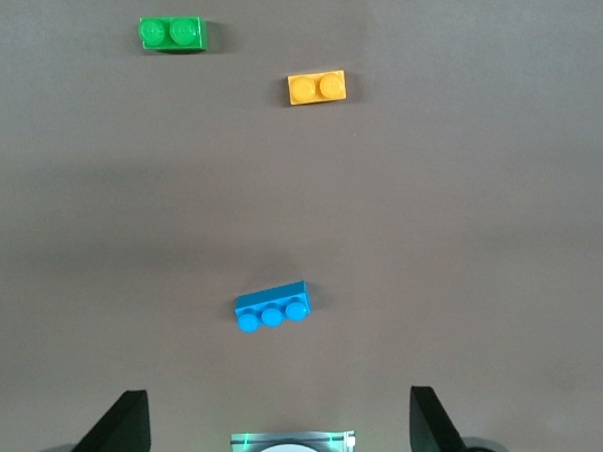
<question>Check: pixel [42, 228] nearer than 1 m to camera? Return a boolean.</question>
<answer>True</answer>
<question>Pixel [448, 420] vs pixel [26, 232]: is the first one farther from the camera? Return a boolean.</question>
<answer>False</answer>
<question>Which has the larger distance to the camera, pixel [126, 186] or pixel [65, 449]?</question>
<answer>pixel [65, 449]</answer>
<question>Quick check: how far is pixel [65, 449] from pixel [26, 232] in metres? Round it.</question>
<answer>0.36</answer>
